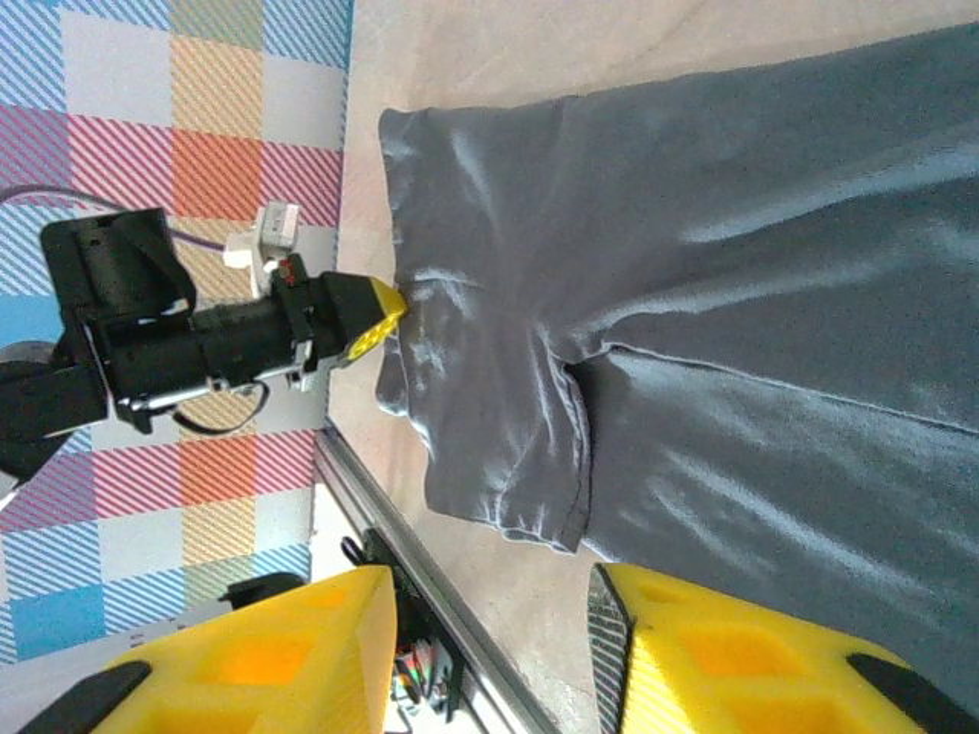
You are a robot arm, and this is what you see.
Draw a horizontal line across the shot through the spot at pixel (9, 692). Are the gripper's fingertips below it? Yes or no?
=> No.
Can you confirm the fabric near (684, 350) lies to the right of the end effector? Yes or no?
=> yes
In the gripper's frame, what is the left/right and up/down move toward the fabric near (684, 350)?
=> You'd move 8.3 cm to the right and 3.3 cm down.
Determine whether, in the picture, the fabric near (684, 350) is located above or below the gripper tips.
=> In the picture, the fabric near (684, 350) is above the gripper tips.
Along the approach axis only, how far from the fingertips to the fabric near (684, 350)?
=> Still 16.3 cm.
